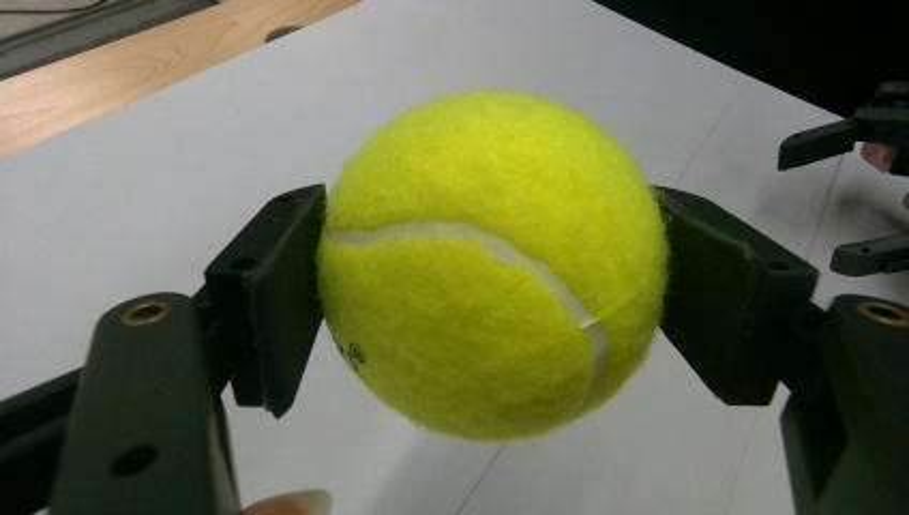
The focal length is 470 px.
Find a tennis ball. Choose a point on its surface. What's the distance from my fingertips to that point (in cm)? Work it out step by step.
Where the fingertips would meet: pixel (474, 237), depth: about 10.8 cm
Tennis ball: pixel (494, 241), depth: about 7.5 cm
Ahead = object depth - fingertip depth = 7.5 - 10.8 = -3.3 cm
Right of the fingertips: about 0.2 cm
Down from the fingertips: about 0.2 cm
Distance = sqrt(ahead^2 + right^2 + down^2) = sqrt((-3.3)^2 + 0.2^2 + 0.2^2) = 3.3 cm
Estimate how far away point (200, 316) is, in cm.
7.6
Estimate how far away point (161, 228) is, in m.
0.243
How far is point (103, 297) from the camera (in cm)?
21.6
